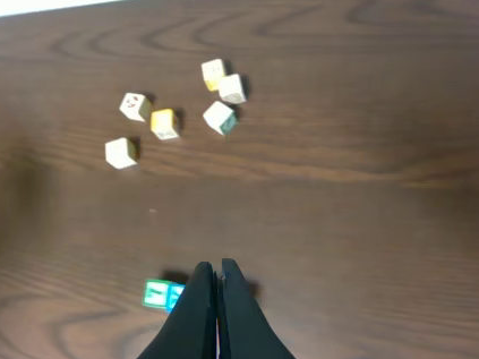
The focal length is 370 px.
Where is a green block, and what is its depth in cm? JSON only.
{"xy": [156, 287], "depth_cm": 42.3}
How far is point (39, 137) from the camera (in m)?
0.623
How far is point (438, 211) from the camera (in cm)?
39.2
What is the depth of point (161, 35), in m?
0.630
